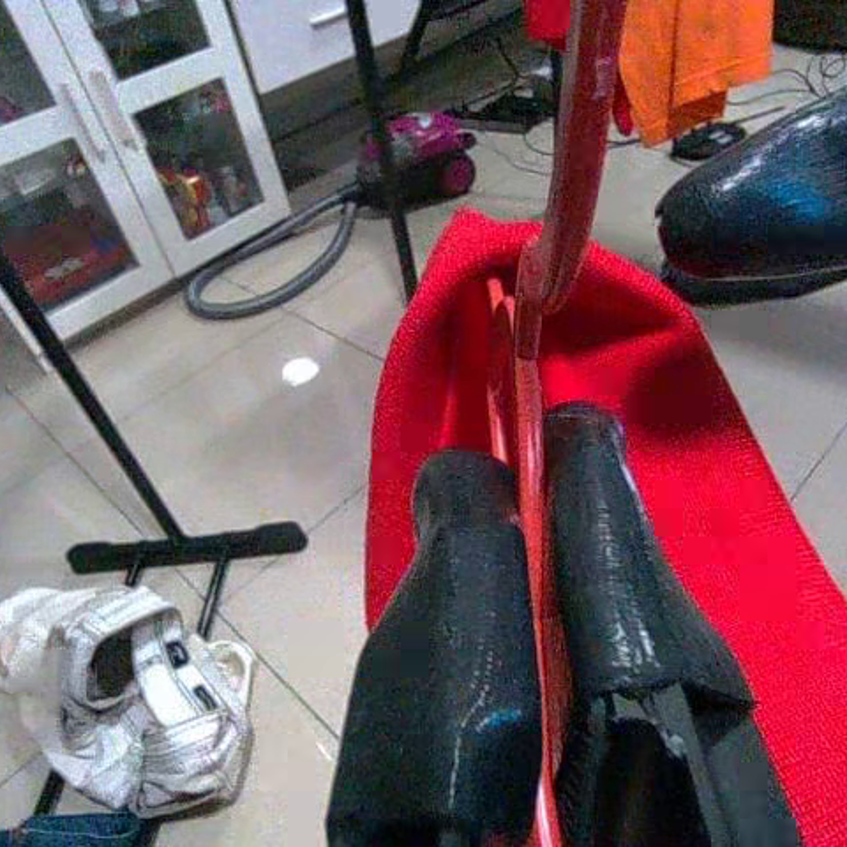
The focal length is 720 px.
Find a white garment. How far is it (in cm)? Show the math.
Position in the image: (133, 704)
Endpoints: (120, 588), (120, 807)
Span in the image = 807 - 588 = 219 px
True span ~ 25.1 cm
Distance from the camera = focal length * true span / span in the image = 720 * 25.1 / 219 = 82.5 cm
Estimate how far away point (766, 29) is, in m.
0.74
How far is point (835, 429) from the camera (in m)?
1.13
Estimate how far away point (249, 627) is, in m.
1.00
